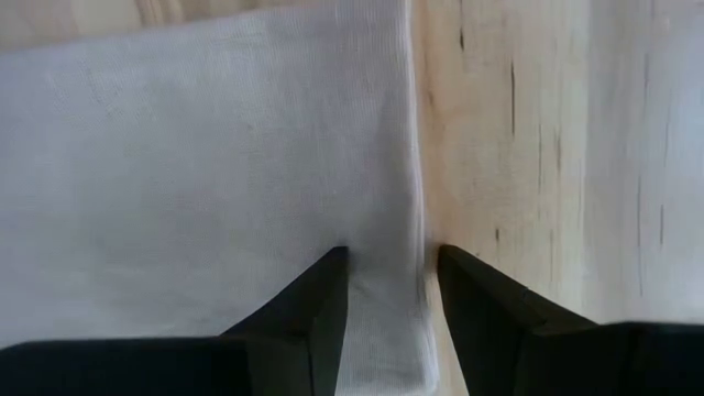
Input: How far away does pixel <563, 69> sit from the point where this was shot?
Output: 0.091 meters
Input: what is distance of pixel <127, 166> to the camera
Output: 0.100 meters
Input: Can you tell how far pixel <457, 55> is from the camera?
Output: 0.091 meters
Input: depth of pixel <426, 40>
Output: 0.090 meters
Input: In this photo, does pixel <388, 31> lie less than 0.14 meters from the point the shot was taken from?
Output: Yes
